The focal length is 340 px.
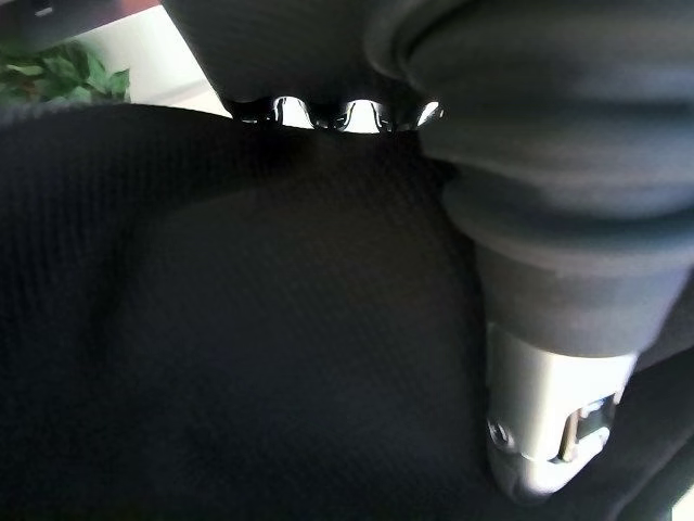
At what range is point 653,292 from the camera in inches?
2.65

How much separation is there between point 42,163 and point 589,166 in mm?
94

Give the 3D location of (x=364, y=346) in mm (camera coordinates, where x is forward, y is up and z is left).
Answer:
(62, -13, -1)

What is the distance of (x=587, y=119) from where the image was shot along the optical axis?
2.05 inches

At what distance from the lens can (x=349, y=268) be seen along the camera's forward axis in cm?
6.5

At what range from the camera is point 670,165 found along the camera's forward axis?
0.186 feet

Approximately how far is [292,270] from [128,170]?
0.036 m

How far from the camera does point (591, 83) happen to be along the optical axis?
5.0cm

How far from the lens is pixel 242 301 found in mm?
64

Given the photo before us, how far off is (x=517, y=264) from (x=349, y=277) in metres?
0.033

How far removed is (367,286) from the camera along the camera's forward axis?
65mm

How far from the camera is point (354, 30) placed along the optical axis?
65 mm

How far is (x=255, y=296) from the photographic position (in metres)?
0.065

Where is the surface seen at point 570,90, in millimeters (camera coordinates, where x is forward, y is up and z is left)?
(51, 28, -32)

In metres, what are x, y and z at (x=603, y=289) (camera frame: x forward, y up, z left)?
(0.065, -0.002, -0.047)

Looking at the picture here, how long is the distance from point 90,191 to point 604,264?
0.094m

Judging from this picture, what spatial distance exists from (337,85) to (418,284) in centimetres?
5.0

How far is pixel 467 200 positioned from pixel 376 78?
0.139 ft
